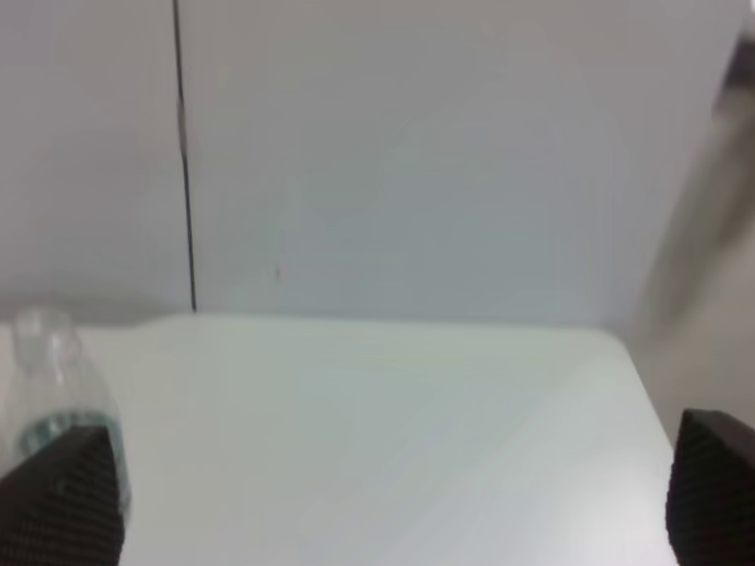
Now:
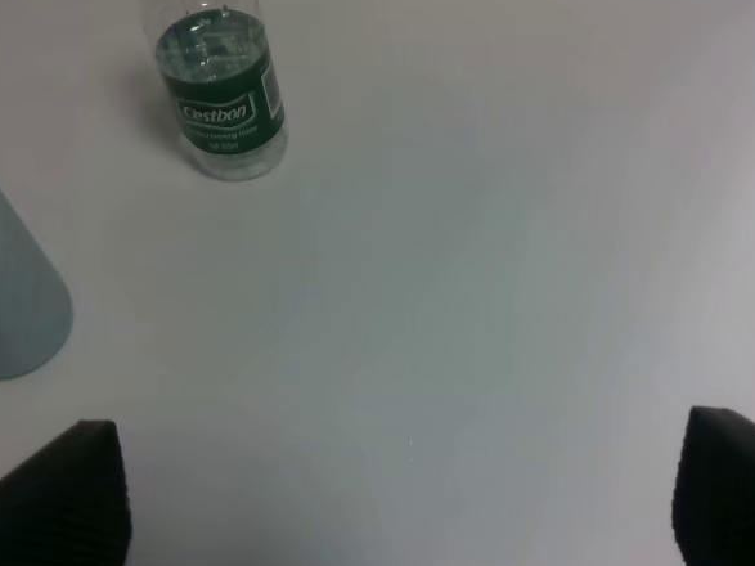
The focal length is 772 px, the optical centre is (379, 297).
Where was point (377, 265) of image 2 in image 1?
out of view
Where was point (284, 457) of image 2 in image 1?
out of view
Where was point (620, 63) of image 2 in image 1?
[449, 456]
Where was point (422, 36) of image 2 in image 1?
[279, 418]
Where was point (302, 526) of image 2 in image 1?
out of view
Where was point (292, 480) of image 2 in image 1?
out of view
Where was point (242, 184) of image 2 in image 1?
out of view
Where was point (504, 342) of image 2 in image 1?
out of view
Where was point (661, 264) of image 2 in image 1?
out of view
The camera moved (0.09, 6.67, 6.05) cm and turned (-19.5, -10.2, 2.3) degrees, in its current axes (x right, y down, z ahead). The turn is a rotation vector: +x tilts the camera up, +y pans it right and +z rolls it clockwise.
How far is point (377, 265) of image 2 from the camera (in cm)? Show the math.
Same point in image 1: out of view, so can't triangulate
Depth by eye ≈ 41.1 cm
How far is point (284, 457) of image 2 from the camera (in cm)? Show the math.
Same point in image 1: out of view, so can't triangulate
Depth by eye ≈ 34.9 cm
